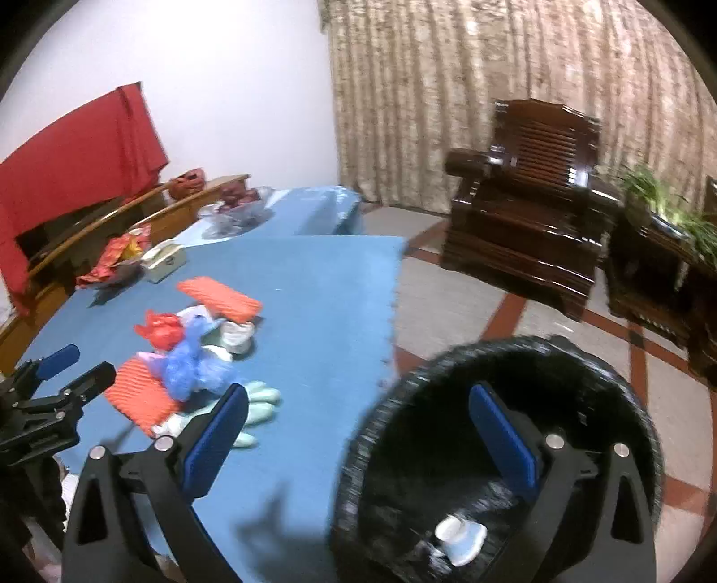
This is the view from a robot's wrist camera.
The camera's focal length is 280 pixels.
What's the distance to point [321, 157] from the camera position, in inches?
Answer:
91.7 in
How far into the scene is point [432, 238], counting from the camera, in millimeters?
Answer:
1755 mm
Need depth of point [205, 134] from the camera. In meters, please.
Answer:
1.435 m
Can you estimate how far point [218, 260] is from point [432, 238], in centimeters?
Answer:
145.3 cm
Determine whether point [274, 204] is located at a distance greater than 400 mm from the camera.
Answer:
yep
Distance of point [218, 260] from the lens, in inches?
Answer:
24.2 in
